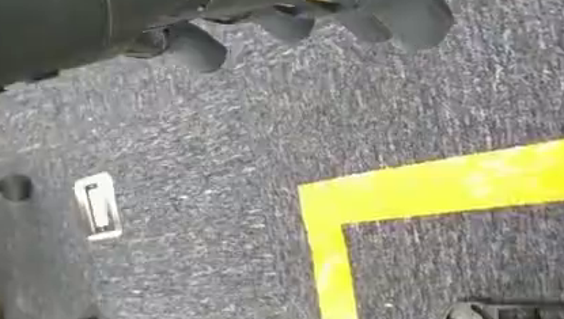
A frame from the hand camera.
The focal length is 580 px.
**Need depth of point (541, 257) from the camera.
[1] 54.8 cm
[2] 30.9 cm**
1

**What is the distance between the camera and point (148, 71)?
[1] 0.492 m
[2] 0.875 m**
2

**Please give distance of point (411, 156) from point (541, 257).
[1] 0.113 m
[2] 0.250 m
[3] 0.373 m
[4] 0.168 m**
4

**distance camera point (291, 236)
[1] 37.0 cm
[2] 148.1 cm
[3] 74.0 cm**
3

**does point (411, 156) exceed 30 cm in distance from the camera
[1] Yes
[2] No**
1

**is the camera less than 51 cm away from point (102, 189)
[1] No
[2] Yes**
1

